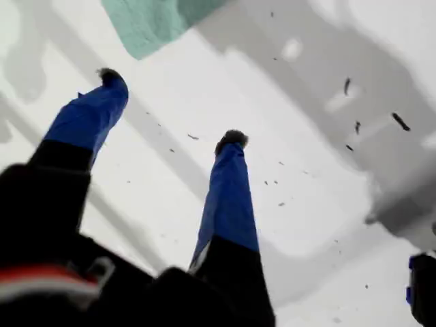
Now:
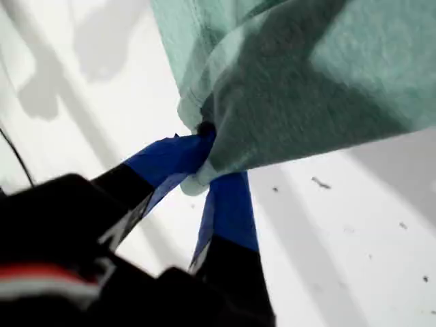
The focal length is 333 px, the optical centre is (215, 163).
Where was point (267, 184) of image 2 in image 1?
[158, 137]
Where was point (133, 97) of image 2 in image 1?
[57, 103]
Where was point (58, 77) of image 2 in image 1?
[4, 106]
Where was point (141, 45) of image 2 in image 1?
[50, 64]
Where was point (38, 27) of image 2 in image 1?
out of view
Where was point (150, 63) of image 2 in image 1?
[60, 75]
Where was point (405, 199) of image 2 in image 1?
[224, 116]
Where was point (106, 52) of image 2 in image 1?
[30, 76]
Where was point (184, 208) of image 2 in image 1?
[119, 179]
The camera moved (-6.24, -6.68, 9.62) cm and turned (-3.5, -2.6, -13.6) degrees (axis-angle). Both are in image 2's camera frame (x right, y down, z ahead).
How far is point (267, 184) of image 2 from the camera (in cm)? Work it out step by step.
Same point in image 1: (158, 137)
Lens distortion: small
With the camera's turn undone = (158, 137) rotated by (3.5, 2.6, 13.6) degrees = (183, 106)
Disparity in x = 183 - 267 = -84 px
Pixels from centre = 183 - 215 = -32 px
Depth = (focal length × move right - pixels from centre × move ahead) / disparity = (333 × (-6.24) - (-32) × 9.62) / (-84) = (-2077.92 - (-307.84)) / (-84) = -1770.08 / (-84) = 21.1 cm
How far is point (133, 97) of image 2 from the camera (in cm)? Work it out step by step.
Same point in image 1: (57, 103)
Lens distortion: small
With the camera's turn undone = (57, 103) rotated by (3.5, 2.6, 13.6) degrees = (93, 49)
Disparity in y = 49 - 97 = -48 px
Pixels from centre = 49 - 163 = -114 px
Depth = (focal length × move down - pixels from centre × move ahead) / disparity = (333 × (-6.68) - (-114) × 9.62) / (-48) = (-2224.44 - (-1096.68)) / (-48) = -1127.76 / (-48) = 23.5 cm
